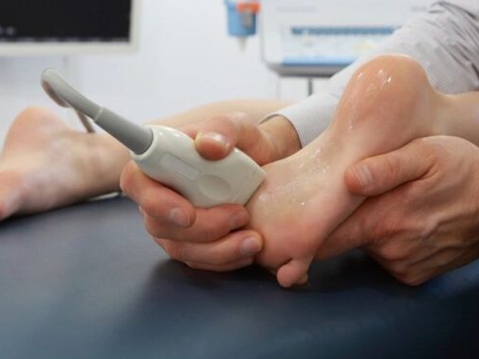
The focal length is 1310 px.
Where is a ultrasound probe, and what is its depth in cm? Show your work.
Position in the image: (165, 151)
Edge pixels: (42, 85), (251, 195)
Size in pixels = √((251 - 42)² + (195 - 85)²) = 236 px
Real size ≈ 17.9 cm
Depth = focal length · real size / size in pixels = 1310 · 17.9 / 236 = 99.4 cm
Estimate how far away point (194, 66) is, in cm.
252.9
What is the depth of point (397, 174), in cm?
101.8
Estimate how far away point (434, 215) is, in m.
1.031
